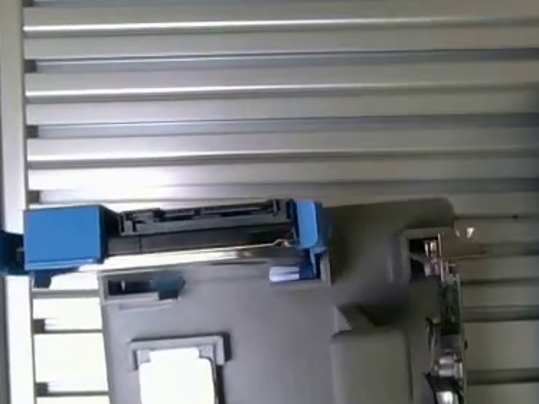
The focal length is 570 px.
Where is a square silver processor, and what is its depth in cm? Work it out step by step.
Location: (176, 370)
Endpoints: (139, 391), (218, 386)
Size in the image = √((218 - 139)² + (391 - 386)²) = 79 px
Physical size ≈ 4.7 cm
Depth = focal length × physical size / size in the image = 570 × 4.7 / 79 = 33.9 cm
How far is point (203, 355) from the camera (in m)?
0.335
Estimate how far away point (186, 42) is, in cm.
35.0
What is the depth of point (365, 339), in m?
0.207
